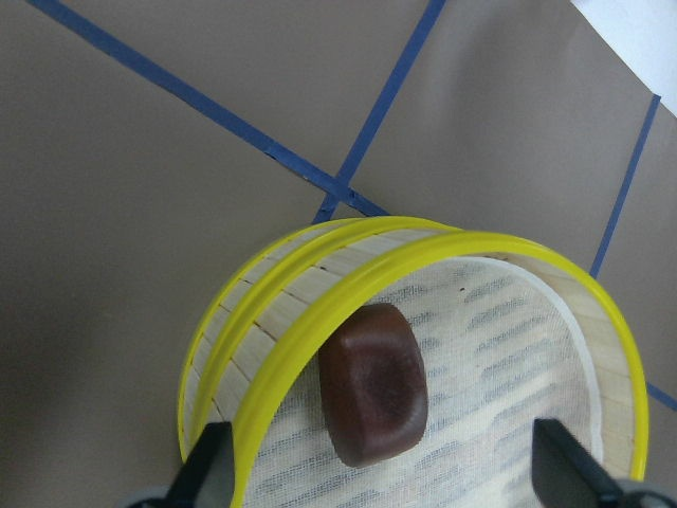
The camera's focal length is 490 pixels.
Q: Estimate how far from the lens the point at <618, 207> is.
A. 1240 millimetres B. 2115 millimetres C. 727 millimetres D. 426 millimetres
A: D. 426 millimetres
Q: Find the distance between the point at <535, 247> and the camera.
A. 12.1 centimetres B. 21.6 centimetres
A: B. 21.6 centimetres
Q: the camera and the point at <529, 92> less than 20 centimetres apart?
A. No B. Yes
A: A. No
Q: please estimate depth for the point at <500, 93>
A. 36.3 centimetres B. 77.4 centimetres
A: A. 36.3 centimetres
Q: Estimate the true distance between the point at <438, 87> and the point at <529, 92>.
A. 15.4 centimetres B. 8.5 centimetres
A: B. 8.5 centimetres
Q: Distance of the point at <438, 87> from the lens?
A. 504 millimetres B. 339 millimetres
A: B. 339 millimetres
